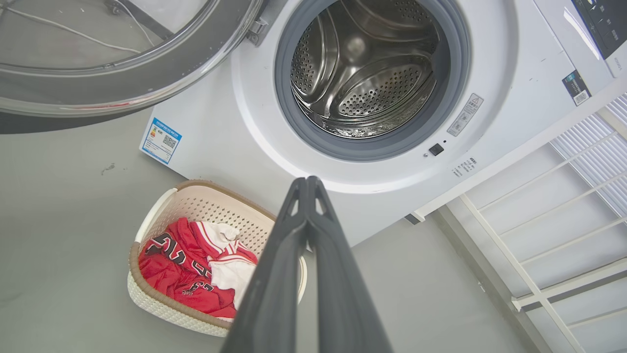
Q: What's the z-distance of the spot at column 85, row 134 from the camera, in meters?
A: 0.551 m
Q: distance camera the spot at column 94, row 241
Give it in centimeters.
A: 44.3 cm
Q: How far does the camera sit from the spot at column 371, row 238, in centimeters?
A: 104.5 cm
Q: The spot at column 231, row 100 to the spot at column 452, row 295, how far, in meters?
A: 1.372 m
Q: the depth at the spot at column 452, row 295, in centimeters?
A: 119.7 cm
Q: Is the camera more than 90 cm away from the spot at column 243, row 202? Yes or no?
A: no
